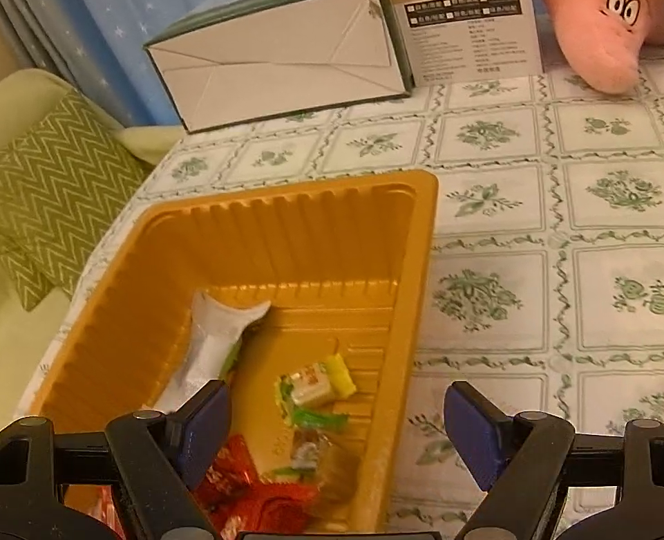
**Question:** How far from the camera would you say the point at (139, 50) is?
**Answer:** About 44.2 in

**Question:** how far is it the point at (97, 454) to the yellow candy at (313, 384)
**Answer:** About 7.8 in

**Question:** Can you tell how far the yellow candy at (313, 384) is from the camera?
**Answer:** About 10.8 in

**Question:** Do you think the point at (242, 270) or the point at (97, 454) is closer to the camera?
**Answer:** The point at (97, 454)

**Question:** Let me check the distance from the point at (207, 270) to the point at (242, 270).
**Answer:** About 1.2 in

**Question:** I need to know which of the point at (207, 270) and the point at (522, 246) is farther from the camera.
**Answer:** The point at (207, 270)

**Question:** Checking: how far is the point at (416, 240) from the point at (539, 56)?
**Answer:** About 12.2 in

